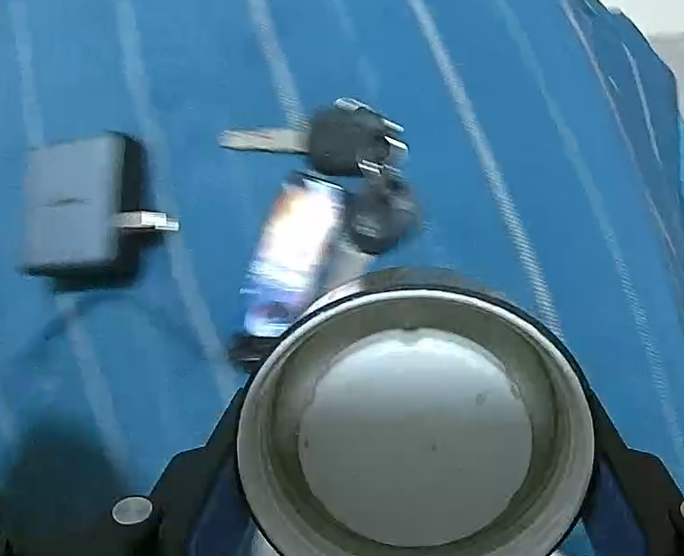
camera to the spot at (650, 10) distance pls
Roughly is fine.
89 cm
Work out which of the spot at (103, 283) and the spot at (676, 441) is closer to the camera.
the spot at (676, 441)
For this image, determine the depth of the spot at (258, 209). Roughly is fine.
23 cm
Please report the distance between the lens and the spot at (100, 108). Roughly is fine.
25 cm
